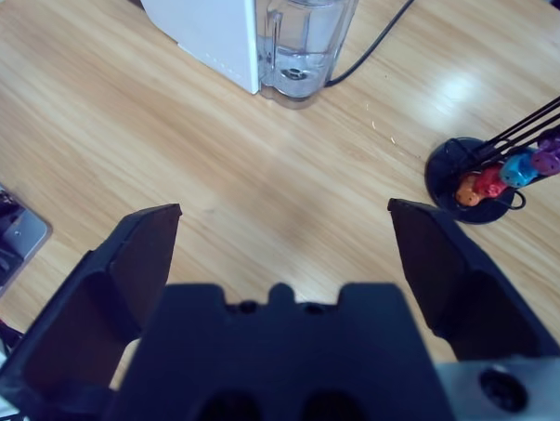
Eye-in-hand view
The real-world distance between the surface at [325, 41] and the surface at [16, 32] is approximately 42.5 centimeters.
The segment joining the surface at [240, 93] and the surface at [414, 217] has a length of 31.7 centimeters.
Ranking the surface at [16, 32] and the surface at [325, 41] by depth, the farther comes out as the surface at [16, 32].
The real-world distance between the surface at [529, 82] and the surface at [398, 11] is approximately 20.9 centimeters.
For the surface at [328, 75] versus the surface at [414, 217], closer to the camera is the surface at [414, 217].
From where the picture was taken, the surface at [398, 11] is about 39.4 centimeters away.
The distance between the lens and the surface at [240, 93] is 35.9 centimeters.
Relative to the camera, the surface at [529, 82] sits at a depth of 38.1 centimeters.
